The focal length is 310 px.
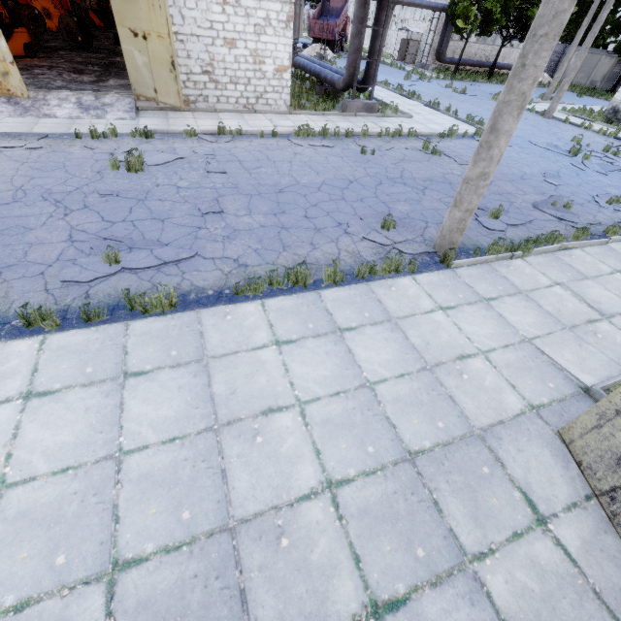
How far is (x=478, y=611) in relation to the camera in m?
2.66

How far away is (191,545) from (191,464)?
713 millimetres

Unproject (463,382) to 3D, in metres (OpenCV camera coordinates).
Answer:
(2.16, 1.02, 4.38)

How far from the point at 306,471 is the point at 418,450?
1340 millimetres

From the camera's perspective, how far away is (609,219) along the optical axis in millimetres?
9195

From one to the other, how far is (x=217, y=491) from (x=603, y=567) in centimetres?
379

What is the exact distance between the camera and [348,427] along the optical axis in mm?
3732

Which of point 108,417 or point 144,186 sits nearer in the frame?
point 108,417

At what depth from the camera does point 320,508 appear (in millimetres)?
3090

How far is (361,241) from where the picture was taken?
687 cm

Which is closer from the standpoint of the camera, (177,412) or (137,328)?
(177,412)

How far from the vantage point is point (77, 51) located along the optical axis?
1798 centimetres

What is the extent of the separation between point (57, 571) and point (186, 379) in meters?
1.96

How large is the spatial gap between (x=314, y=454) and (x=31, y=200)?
26.0 feet

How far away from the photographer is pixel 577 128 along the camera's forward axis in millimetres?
19094

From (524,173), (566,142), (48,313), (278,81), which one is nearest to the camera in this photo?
(48,313)

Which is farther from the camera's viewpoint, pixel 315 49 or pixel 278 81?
pixel 315 49

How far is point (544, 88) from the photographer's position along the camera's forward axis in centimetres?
3388

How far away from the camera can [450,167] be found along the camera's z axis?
11195mm

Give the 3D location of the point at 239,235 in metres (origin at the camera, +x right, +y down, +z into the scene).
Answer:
(-1.50, -1.58, 6.54)

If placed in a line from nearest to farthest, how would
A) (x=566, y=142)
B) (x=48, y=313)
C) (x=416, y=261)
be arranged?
(x=48, y=313) < (x=416, y=261) < (x=566, y=142)

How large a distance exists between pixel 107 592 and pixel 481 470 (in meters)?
3.76

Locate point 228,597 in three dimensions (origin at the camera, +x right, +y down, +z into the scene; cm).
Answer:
(-68, 237, 257)
